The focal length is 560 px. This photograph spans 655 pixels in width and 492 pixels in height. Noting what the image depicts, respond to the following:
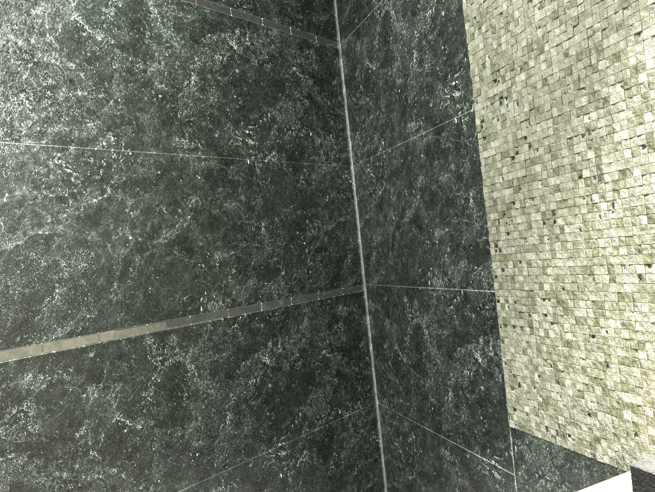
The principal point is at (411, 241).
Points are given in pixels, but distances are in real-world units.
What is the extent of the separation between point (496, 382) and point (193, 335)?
3.33 ft

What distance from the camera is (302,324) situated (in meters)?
2.28

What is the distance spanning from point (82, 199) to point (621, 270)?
4.91ft

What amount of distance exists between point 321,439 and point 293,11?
1.80m

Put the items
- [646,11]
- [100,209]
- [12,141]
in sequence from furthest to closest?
[100,209], [12,141], [646,11]

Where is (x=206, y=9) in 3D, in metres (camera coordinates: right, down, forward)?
(-0.74, -0.85, 2.04)

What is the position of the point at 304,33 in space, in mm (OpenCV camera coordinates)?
(-461, -902, 2426)

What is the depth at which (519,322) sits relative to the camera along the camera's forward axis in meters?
1.57

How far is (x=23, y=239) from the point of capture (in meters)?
1.51

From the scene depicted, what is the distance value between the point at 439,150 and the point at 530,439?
3.11ft

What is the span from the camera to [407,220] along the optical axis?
7.04 feet

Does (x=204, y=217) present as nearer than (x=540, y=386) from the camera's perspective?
No

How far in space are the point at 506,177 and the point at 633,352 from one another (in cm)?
58

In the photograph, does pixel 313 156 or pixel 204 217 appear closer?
pixel 204 217

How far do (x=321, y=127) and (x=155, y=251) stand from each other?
0.95m

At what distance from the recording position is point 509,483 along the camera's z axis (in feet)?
5.56

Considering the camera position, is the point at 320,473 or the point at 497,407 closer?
the point at 497,407

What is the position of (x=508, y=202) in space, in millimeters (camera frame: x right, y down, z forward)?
(273, -111, 1566)

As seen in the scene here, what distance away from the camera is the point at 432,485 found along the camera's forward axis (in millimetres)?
2167

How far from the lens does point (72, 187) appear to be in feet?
5.32

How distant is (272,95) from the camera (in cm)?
225

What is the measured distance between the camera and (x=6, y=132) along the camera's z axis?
1.50 metres

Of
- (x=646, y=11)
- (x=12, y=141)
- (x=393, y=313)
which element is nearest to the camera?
(x=646, y=11)
